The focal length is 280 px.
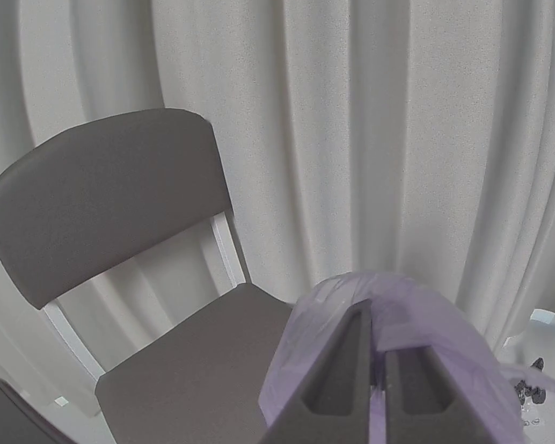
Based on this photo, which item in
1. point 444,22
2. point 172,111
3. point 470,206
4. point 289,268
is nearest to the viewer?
point 444,22

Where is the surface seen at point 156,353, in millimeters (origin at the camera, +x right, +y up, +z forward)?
(-226, -238, 502)

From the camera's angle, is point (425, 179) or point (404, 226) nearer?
point (425, 179)

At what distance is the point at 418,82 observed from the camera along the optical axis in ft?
1.133

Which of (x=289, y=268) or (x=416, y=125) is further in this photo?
(x=289, y=268)

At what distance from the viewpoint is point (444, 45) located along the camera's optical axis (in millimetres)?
289

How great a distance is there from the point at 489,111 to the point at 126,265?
2.220ft

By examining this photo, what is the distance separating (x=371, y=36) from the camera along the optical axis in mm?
267

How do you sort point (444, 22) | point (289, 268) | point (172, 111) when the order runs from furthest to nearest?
point (289, 268)
point (172, 111)
point (444, 22)

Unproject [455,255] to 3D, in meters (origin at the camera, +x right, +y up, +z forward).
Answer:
(0.316, -0.074, 0.441)

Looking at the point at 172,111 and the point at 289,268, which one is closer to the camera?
the point at 172,111

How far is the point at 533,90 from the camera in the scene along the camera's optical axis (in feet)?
0.867

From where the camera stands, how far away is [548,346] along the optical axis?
647 millimetres

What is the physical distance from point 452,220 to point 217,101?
17.09 inches

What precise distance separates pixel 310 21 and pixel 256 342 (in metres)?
0.513

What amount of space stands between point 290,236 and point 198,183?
18.6 cm

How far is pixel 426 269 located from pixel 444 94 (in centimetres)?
34.0

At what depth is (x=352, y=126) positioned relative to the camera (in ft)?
0.998

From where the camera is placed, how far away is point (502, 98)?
31.8 centimetres

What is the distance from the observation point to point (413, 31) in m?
0.310

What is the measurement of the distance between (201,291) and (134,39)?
1.694 feet

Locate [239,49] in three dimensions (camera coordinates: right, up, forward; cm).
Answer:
(-6.5, 23.0, 34.6)

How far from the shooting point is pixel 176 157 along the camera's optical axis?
0.462 m
